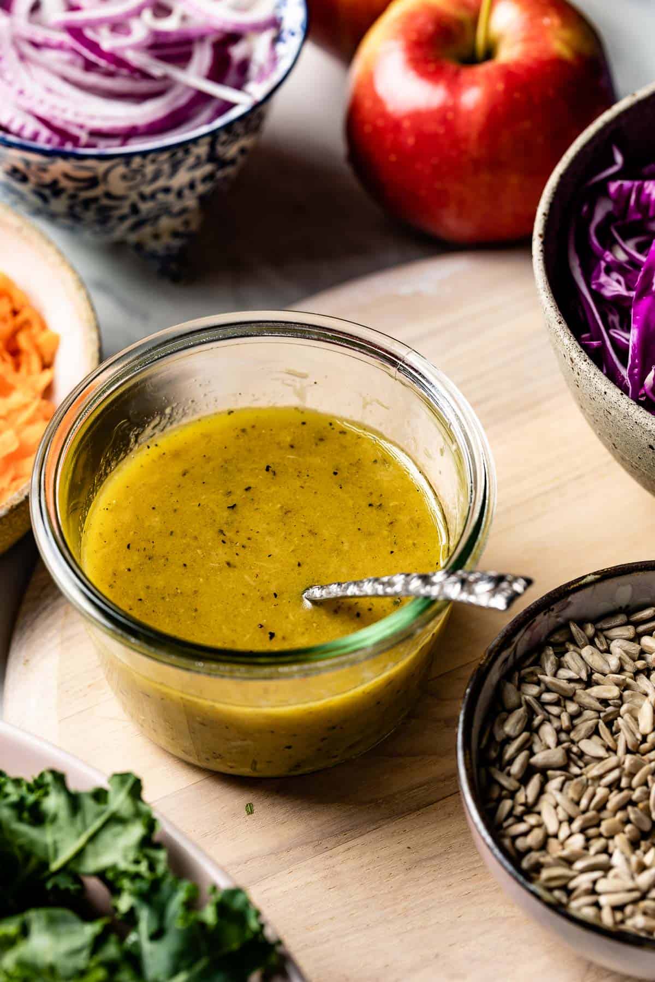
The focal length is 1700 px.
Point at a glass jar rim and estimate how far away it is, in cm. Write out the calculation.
Pixel: (257, 330)
Edges: (34, 515), (485, 448)
Span in the image = sqrt((485 - 34)^2 + (515 - 448)^2) = 456 px
Real span ≈ 11.2 cm
Distance = focal length * real span / span in the image = 1700 * 11.2 / 456 = 41.8 cm
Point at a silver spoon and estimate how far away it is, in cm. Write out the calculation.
Pixel: (432, 587)
Edges: (303, 593), (528, 585)
Span in the image = sqrt((528 - 303)^2 + (593 - 585)^2) = 225 px
Real span ≈ 5.0 cm
Distance = focal length * real span / span in the image = 1700 * 5.0 / 225 = 37.8 cm
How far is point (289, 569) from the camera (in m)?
0.424
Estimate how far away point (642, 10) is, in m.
0.641
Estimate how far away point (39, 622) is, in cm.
45.9
